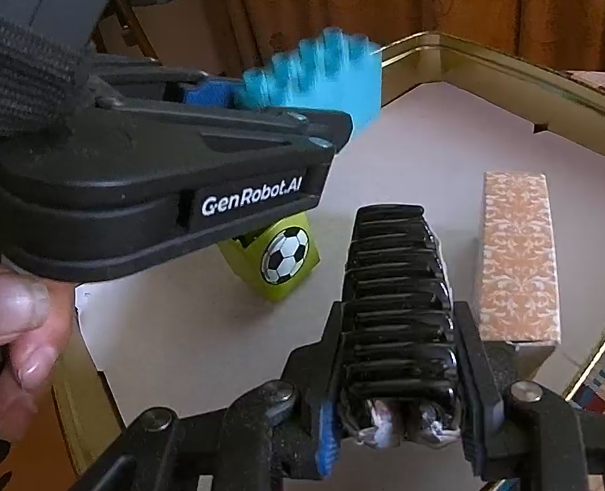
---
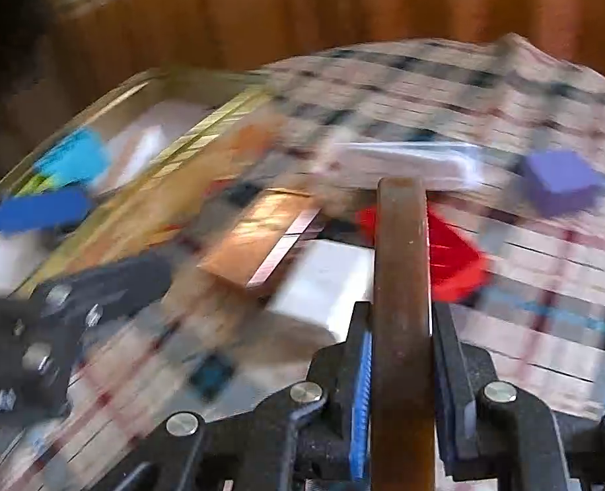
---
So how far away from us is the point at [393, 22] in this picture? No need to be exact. 632 millimetres.
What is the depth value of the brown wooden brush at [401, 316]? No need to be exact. 107 millimetres.
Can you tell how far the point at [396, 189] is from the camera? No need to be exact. 129 millimetres.
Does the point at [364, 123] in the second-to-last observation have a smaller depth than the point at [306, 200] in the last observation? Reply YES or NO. YES.
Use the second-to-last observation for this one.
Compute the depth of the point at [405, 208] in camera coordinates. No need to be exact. 119 millimetres.
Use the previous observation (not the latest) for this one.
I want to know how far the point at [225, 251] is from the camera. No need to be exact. 177 millimetres.
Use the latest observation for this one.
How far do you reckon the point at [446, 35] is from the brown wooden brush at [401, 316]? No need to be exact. 640 millimetres.
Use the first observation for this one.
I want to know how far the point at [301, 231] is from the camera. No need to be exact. 168 millimetres.
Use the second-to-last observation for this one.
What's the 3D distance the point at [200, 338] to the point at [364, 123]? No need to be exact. 127 millimetres.
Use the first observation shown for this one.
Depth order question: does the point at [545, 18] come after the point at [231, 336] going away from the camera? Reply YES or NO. YES.
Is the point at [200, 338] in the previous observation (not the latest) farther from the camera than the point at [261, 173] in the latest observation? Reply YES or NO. NO.
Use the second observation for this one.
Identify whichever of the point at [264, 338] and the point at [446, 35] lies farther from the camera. The point at [446, 35].
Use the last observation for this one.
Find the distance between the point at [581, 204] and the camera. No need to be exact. 190 millimetres.
